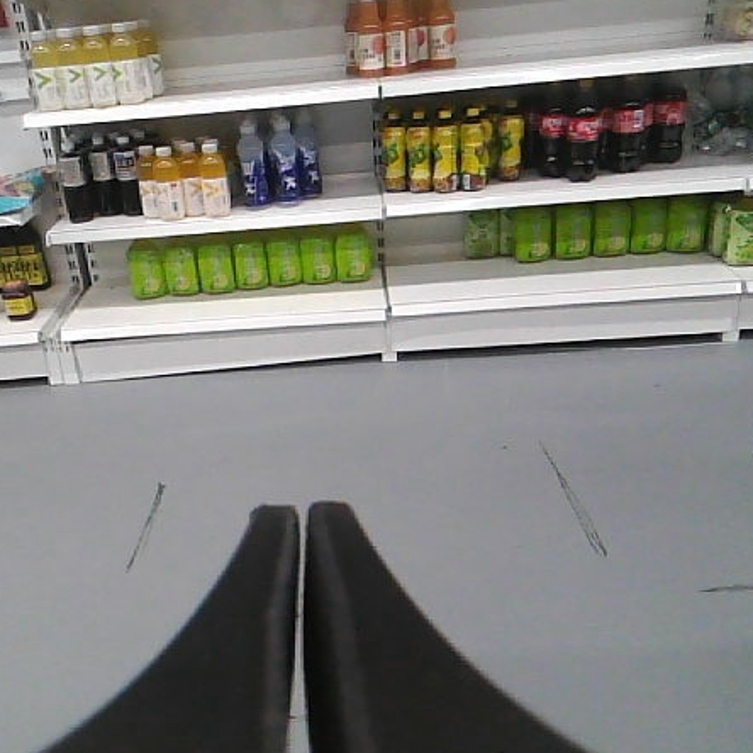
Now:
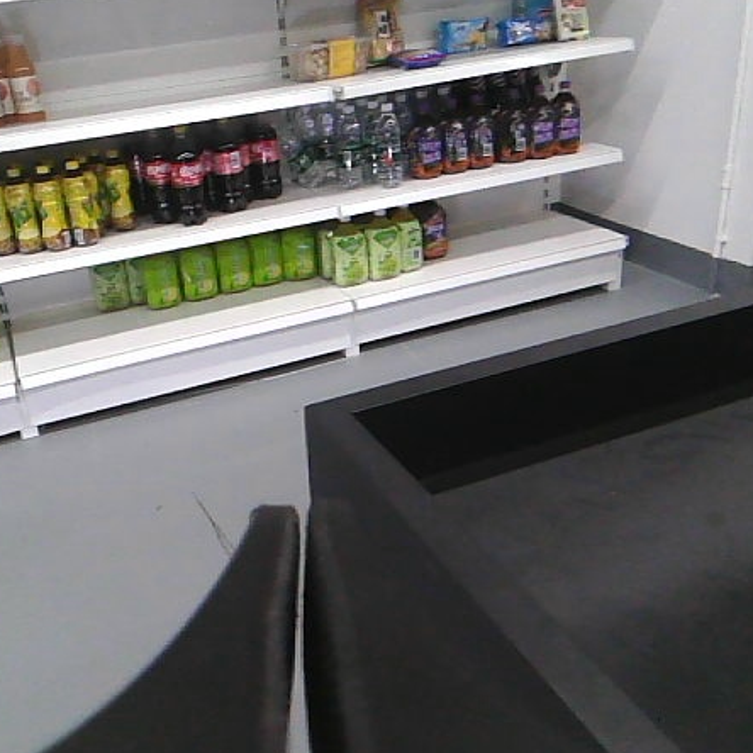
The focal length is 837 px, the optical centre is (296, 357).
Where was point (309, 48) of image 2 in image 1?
[743, 5]
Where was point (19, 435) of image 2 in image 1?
[380, 357]
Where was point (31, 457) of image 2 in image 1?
[387, 378]
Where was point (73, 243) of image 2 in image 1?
[459, 187]
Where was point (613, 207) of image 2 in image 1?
out of view
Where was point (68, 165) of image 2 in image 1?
[469, 111]
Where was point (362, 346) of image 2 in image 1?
[743, 333]
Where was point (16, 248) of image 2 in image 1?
[406, 186]
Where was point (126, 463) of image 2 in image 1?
[473, 400]
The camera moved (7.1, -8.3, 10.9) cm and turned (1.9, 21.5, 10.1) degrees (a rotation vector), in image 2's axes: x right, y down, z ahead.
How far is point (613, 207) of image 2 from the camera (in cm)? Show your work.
Same point in image 1: out of view, so can't triangulate
Depth by eye ≈ 281.1 cm
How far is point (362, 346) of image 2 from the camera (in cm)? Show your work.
Same point in image 1: (743, 333)
Lens distortion: small
Corrected for the turn = (743, 333) rotated by (-1.9, -21.5, -10.1) degrees = (387, 319)
Shift in y = 319 - 346 = -27 px
Pixels from centre = 319 - 357 = -38 px
Depth = (focal length · move down - pixels from centre · move ahead) / shift = (837 · (-8.3) - (-38) · 10.9) / (-27) = (-6947.1 - (-414.2)) / (-27) = -6532.9 / (-27) = 242.0 cm
